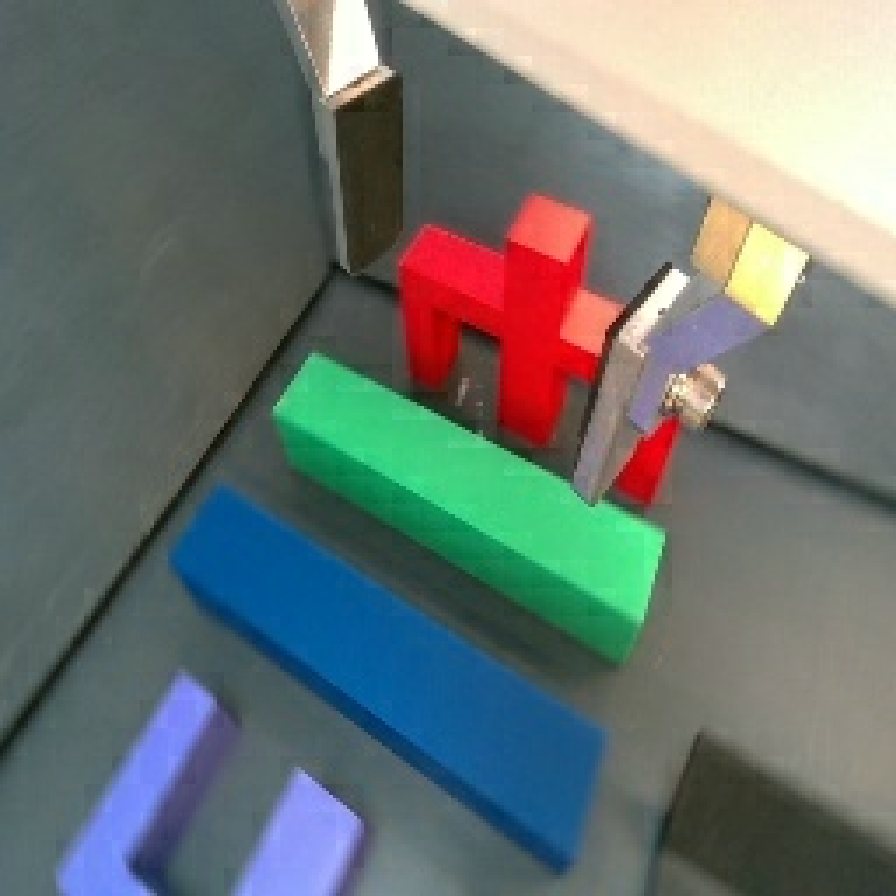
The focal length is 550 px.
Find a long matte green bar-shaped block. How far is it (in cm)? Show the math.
Location: (505, 519)
Opposite edges: (291, 388), (648, 603)
Size in pixels = sqrt((648 - 291)^2 + (603 - 388)^2) = 417 px
Physical size ≈ 19.6 cm
Depth = focal length * physical size / size in pixels = 550 * 19.6 / 417 = 25.9 cm
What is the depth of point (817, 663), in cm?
25.4
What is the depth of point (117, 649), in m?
0.27
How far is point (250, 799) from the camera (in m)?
0.24
